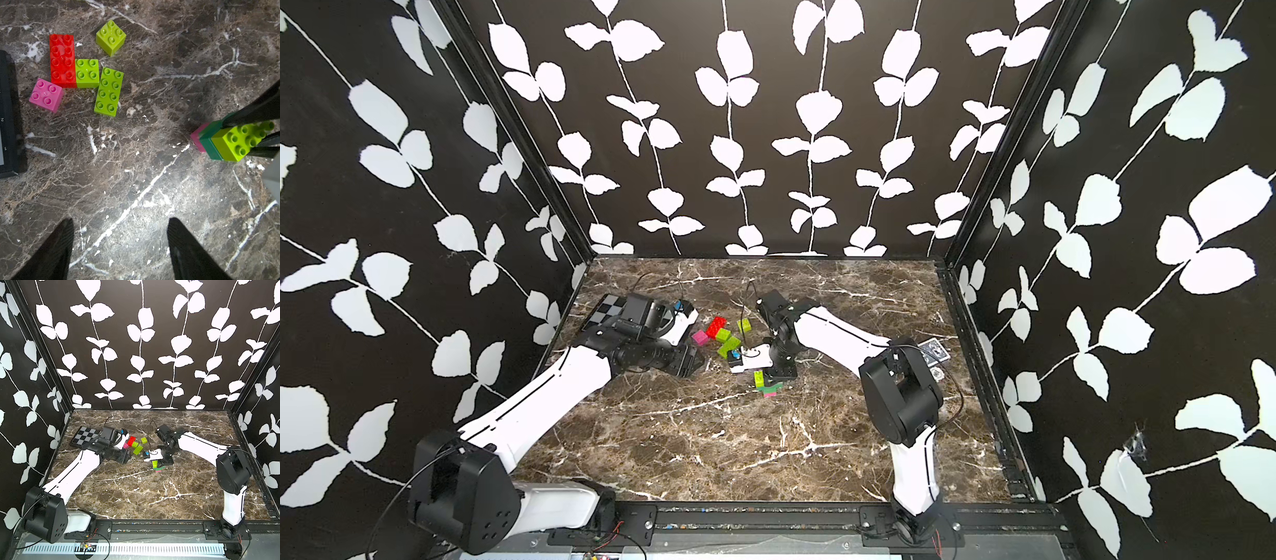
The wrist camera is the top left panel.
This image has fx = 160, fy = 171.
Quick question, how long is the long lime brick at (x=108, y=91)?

Estimated 2.5 inches.

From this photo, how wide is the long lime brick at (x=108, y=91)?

Best guess: 1.2 inches.

